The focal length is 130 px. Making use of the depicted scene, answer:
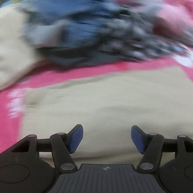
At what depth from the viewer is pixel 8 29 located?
0.316 m

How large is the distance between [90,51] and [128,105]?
8.48 inches

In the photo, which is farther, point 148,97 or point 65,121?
point 148,97

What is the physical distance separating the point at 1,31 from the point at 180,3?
3.082 feet

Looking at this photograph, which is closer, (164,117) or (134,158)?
(134,158)

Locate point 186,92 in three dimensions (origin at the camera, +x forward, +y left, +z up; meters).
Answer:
(0.287, -0.230, 0.012)

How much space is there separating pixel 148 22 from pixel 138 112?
0.397 meters

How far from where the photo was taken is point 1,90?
11.70 inches

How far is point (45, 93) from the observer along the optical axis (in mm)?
256

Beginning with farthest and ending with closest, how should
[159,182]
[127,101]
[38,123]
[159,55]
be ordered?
[159,55]
[127,101]
[38,123]
[159,182]

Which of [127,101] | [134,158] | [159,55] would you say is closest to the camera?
[134,158]

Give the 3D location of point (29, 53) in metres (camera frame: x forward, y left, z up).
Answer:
(0.323, 0.189, 0.119)

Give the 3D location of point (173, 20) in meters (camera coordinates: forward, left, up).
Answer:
(0.424, -0.312, 0.323)

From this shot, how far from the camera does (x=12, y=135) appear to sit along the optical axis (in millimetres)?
227

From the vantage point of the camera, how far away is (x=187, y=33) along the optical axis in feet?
1.523

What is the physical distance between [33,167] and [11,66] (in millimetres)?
336

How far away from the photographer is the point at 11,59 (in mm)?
306

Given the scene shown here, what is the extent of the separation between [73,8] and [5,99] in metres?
0.298

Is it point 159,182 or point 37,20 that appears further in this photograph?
point 37,20

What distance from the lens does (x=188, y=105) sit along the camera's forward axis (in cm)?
25.8

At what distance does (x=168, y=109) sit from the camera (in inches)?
9.91

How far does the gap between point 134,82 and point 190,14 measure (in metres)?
0.870

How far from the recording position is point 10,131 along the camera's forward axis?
0.232 metres
